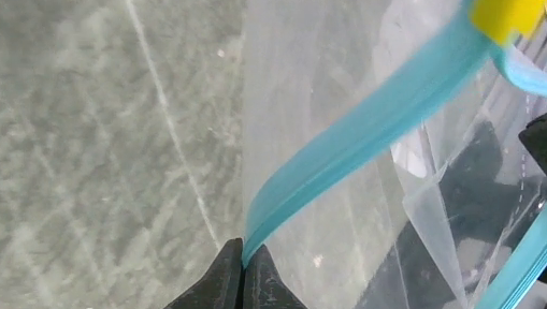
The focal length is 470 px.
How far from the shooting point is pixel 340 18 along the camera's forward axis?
36.5cm

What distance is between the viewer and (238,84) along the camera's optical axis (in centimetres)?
31.1

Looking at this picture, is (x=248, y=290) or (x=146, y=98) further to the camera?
(x=146, y=98)

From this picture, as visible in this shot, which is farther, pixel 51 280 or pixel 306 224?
pixel 306 224

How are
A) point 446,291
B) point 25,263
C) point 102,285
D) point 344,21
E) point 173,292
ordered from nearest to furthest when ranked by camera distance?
point 25,263 → point 102,285 → point 173,292 → point 344,21 → point 446,291

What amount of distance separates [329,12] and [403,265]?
24.9cm

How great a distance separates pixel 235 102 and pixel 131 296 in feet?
0.458

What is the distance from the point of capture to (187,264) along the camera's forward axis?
0.967 ft

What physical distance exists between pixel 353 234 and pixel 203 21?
21.7cm

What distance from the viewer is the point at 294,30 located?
1.115 feet

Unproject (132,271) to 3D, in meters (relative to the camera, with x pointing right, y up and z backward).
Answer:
(-0.084, -0.070, -0.271)

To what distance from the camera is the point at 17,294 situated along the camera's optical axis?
23.1 centimetres

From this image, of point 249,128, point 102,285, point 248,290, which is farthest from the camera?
point 249,128

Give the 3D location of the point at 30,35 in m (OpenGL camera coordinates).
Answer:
(-0.118, 0.058, -0.229)

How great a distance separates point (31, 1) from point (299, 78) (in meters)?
0.180

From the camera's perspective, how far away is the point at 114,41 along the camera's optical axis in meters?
0.256

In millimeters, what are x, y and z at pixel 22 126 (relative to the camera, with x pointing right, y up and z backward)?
(-124, 14, -229)

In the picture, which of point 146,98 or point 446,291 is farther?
point 446,291

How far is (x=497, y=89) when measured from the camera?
0.534 meters

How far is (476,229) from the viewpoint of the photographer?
0.496 meters

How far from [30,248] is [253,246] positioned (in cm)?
16.1

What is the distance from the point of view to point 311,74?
13.89 inches

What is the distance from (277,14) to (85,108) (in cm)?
14.9
